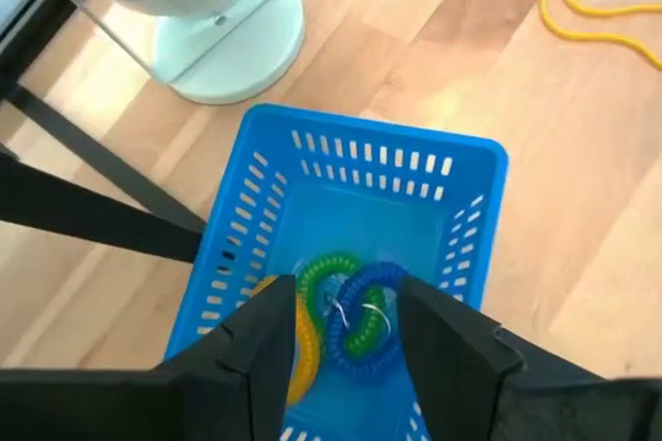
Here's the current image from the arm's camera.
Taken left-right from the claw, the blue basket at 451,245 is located 6 cm right.
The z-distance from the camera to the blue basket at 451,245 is 19 cm.
